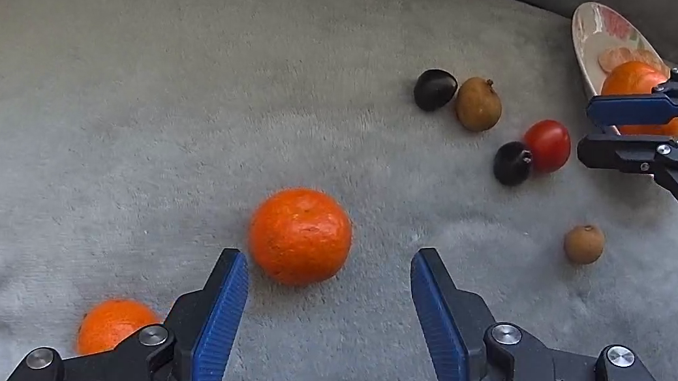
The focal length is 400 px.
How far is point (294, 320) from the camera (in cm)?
15.8
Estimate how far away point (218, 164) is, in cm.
17.7
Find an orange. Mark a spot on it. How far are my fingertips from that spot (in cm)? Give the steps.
Where the fingertips would meet: pixel (328, 257), depth ~ 13.1 cm
Orange: pixel (299, 231), depth ~ 14.6 cm
Forward = object depth - fingertip depth = 14.6 - 13.1 = 1.5 cm
Right of the fingertips ~ -1.1 cm
Down from the fingertips ~ -0.6 cm
Total distance = sqrt(forward**2 + right**2 + down**2) = sqrt(1.5**2 + (-1.1)**2 + (-0.6)**2) = 2.0 cm
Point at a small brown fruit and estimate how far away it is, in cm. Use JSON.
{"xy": [476, 107], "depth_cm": 20.7}
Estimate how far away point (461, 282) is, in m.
0.183
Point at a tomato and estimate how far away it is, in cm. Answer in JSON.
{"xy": [549, 143], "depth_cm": 20.7}
